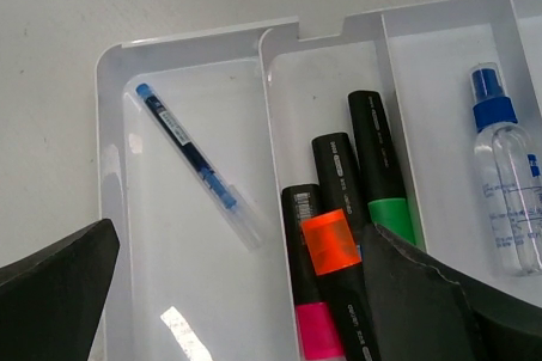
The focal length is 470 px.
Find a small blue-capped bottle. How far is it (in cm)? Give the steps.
Location: (505, 157)
Edges: (483, 65), (533, 274)
Span in the image = sqrt((533 - 483)**2 + (274 - 65)**2) = 215 px
Actual span ~ 12.9 cm
Depth = focal length * actual span / span in the image = 470 * 12.9 / 215 = 28.2 cm
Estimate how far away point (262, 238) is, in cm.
30.5
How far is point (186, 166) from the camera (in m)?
0.322
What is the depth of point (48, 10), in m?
0.365
